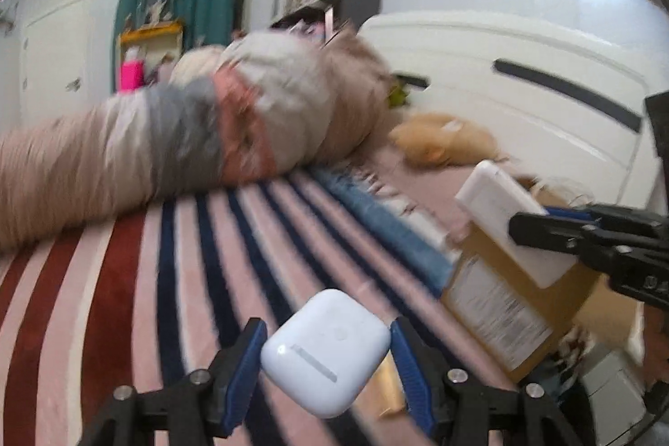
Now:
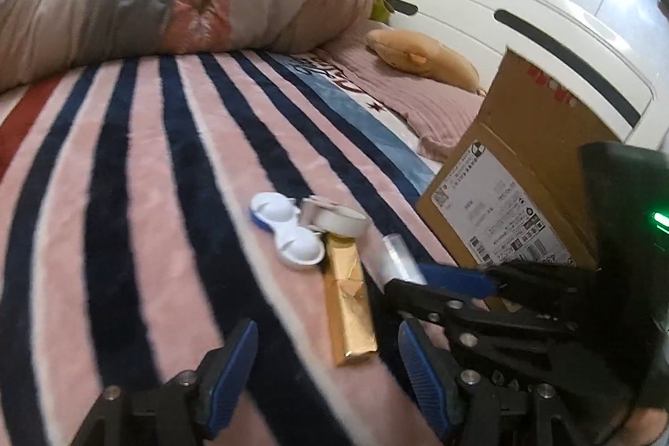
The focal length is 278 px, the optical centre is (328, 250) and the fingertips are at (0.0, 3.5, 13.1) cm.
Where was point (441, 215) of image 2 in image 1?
[457, 306]
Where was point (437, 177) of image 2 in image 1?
[453, 274]
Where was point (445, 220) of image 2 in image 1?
[460, 310]
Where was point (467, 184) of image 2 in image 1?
[470, 283]
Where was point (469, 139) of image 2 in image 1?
[469, 247]
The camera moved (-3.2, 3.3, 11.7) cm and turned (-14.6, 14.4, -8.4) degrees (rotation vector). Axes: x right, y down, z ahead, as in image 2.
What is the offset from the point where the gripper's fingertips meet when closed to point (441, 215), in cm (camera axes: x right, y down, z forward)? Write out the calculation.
In image 1: (457, 306)
Lens distortion: too large to triangulate
Depth ≈ 23.8 cm
Right of the camera ≈ 10.3 cm
Down from the camera ≈ -3.3 cm
From the fingertips = (right, down, depth) − fingertips = (10.3, -3.3, 23.8) − (0.0, 3.5, 13.1) = (10.3, -6.8, 10.7) cm
Between the fingers? no
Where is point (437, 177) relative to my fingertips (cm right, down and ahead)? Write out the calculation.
In image 1: (453, 274)
Lens distortion: small
With the camera's turn undone = (453, 274) rotated by (14.6, -14.4, 8.4) degrees = (377, 215)
Parallax in x = 377 − 437 = -60 px
Pixels from centre = 377 − 328 = 49 px
Depth = (focal length × move right − pixels from centre × move ahead) / parallax = (278 × (-3.2) − 49 × 11.7) / (-60) = (-889.6 − 573.3) / (-60) = -1462.9 / (-60) = 24.4 cm
Right of the camera ≈ 10.3 cm
Down from the camera ≈ -6.9 cm
From the fingertips = (right, down, depth) − fingertips = (10.3, -6.9, 24.4) − (0.0, 3.5, 13.1) = (10.3, -10.4, 11.3) cm
Between the fingers? no
